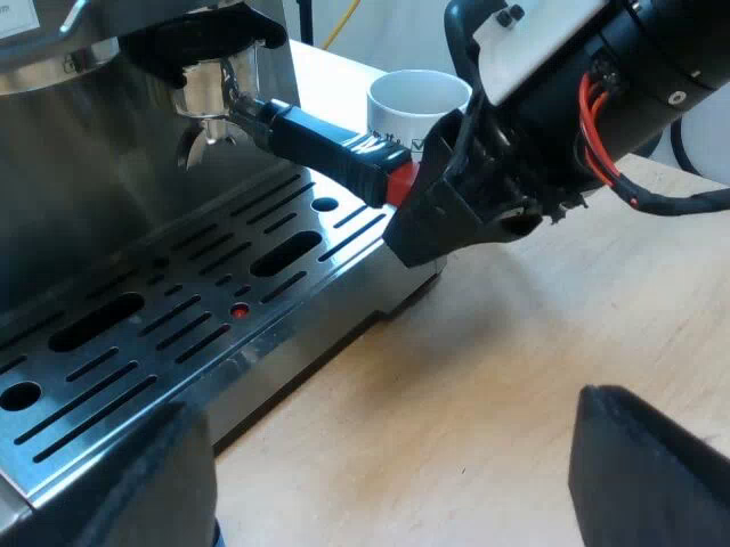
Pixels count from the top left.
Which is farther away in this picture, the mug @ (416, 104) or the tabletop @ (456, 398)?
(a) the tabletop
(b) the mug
(b)
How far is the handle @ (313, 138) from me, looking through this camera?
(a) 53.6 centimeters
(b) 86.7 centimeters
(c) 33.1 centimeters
(c)
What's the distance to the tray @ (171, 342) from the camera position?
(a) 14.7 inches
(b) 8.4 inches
(a)
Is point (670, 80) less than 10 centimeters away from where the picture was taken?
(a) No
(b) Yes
(a)
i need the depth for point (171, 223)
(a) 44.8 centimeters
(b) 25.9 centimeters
(a)
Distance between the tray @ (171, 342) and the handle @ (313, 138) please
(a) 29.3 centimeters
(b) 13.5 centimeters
(b)
